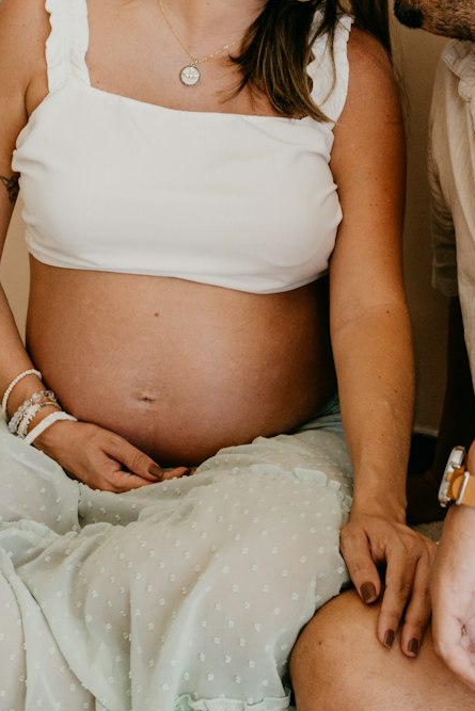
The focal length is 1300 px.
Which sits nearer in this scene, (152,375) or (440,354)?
(152,375)

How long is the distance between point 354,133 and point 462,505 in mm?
761

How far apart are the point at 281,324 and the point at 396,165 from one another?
27 centimetres

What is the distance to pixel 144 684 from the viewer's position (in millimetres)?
1306

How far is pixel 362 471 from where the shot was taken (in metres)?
1.46

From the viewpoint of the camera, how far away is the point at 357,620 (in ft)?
4.19

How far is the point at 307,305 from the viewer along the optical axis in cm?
177

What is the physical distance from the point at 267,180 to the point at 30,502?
0.50 metres

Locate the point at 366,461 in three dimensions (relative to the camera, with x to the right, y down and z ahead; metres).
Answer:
(0.15, 0.12, 1.47)

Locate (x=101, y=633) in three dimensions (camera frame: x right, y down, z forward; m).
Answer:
(-0.14, 0.28, 1.36)

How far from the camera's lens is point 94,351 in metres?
1.72

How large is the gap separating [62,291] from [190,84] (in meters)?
0.32

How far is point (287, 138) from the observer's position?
1700mm

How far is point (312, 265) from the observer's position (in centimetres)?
171

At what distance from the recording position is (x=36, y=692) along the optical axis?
1.34 m

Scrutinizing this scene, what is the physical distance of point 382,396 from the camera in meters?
1.54

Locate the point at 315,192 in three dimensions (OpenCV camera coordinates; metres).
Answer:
(0.10, -0.21, 1.69)

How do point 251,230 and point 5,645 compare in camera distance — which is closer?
point 5,645

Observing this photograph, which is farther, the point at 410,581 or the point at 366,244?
the point at 366,244

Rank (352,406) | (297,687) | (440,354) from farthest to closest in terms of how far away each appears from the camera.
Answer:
(440,354) → (352,406) → (297,687)

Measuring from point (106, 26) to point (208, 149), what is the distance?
0.23m

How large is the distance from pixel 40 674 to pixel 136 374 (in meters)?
0.47

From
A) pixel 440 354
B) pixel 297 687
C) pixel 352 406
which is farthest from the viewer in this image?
pixel 440 354
